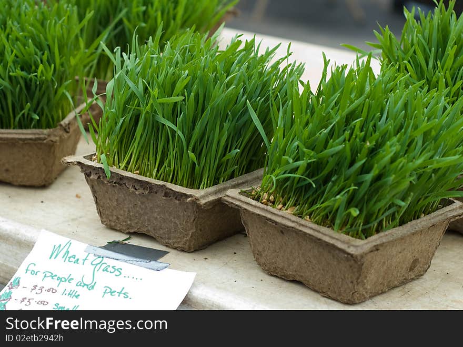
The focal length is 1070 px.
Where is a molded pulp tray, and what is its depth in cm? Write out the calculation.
Location: (163, 206)
Endpoints: (64, 160), (241, 223)
Size in pixels = √((241 - 64)² + (223 - 160)²) = 188 px
True size ≈ 23.1 cm
Depth = focal length × true size / size in pixels = 1070 × 23.1 / 188 = 131.5 cm
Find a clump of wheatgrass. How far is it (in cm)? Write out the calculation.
Location: (191, 109)
Endpoints: (93, 138), (301, 73)
Size in pixels = √((301 - 93)² + (138 - 73)²) = 218 px
True size ≈ 26.6 cm
Depth = focal length × true size / size in pixels = 1070 × 26.6 / 218 = 130.6 cm
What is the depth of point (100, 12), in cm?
168.6
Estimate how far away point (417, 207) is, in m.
1.21
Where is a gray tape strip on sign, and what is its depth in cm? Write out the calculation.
Location: (127, 258)
Endpoints: (85, 249), (167, 267)
Size in pixels = √((167 - 85)² + (267 - 249)²) = 84 px
True size ≈ 10.0 cm
Depth = focal length × true size / size in pixels = 1070 × 10.0 / 84 = 127.4 cm
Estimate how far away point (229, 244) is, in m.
1.36
